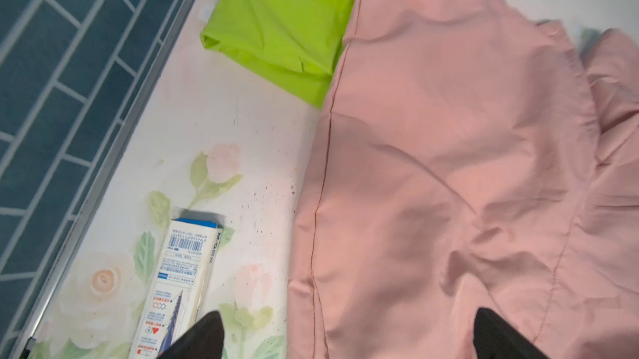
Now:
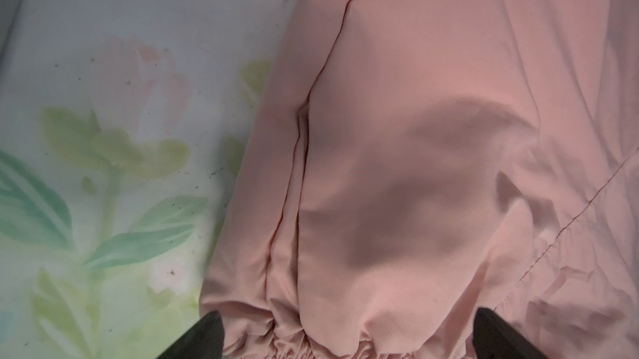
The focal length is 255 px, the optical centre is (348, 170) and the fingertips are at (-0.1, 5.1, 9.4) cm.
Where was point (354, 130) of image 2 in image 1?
[346, 267]
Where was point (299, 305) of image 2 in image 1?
out of view
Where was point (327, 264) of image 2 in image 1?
out of view
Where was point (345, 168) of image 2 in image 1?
[346, 293]
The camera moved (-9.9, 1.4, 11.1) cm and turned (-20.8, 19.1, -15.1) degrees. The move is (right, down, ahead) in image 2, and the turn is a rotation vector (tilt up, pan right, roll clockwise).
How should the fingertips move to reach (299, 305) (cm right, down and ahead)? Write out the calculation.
Match in image 1: out of view, so can't triangulate
Estimated depth: about 14.8 cm
Right of the camera: about -2.8 cm
Down from the camera: about 7.3 cm
Offset = (right, down, depth) - fingertips = (-2.8, 7.3, 14.8) - (-0.1, 5.1, 9.4) = (-2.7, 2.2, 5.4) cm
Between the fingers? no
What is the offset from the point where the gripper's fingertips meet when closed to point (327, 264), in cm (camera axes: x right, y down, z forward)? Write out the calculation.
Match in image 1: out of view, so can't triangulate
Estimated depth: about 14.8 cm
Right of the camera: about -1.2 cm
Down from the camera: about 5.1 cm
Offset = (right, down, depth) - fingertips = (-1.2, 5.1, 14.8) - (-0.1, 5.1, 9.4) = (-1.1, 0.0, 5.4) cm
Between the fingers? no
